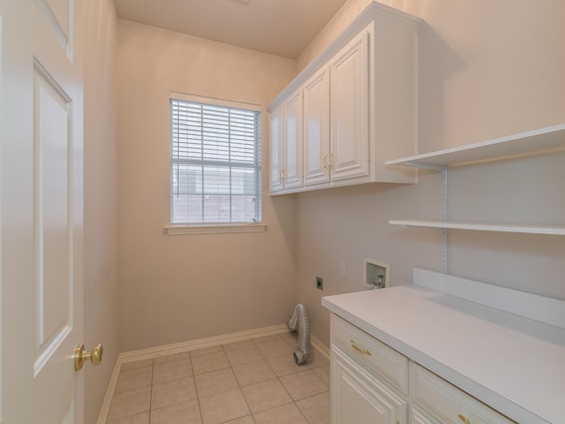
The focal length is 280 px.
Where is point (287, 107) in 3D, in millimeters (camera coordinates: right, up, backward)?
(46, 919, -2494)

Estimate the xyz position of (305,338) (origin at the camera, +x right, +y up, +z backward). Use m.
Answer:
(0.20, -1.11, -2.49)

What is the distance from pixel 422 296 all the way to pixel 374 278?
0.57 metres

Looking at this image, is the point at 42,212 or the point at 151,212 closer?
the point at 42,212

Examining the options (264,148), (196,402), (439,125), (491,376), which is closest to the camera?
(491,376)

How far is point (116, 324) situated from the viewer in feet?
7.86

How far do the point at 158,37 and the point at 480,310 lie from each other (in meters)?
3.12

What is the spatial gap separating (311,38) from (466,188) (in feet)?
7.04

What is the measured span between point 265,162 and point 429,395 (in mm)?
2429

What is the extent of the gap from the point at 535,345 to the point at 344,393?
780 mm

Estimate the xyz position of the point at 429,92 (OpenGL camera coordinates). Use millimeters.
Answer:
(812, 657, -1547)

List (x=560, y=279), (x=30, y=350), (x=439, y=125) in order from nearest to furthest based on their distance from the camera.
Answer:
(x=30, y=350) → (x=560, y=279) → (x=439, y=125)

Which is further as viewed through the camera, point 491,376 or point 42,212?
point 491,376

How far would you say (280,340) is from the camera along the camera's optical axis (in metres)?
2.86

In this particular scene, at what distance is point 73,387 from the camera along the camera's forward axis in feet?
2.63

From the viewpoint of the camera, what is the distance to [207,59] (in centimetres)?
273

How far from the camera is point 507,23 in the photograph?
3.90ft

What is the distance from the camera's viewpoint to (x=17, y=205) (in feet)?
1.64

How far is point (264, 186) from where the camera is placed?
2957mm

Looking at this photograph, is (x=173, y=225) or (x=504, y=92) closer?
(x=504, y=92)

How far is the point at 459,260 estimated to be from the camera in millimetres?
1407

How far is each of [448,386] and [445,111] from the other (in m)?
1.27

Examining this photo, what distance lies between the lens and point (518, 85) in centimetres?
116
